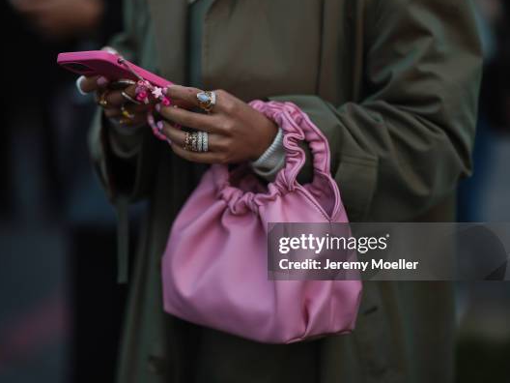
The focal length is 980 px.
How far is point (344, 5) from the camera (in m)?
1.168
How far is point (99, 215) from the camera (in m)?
1.672
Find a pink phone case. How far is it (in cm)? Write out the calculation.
Pixel: (106, 67)
Endpoints: (58, 56), (172, 83)
Size in pixels = sqrt((172 - 58)**2 + (83 - 56)**2) = 117 px
True size ~ 12.8 cm
Depth = focal length * true size / size in pixels = 980 * 12.8 / 117 = 107.2 cm
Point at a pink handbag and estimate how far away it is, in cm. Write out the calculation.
Pixel: (240, 248)
Endpoints: (238, 335), (290, 104)
Size in pixels = sqrt((290 - 238)**2 + (335 - 104)**2) = 237 px
True size ~ 26.7 cm
Depth = focal length * true size / size in pixels = 980 * 26.7 / 237 = 110.4 cm
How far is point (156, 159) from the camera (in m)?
1.302
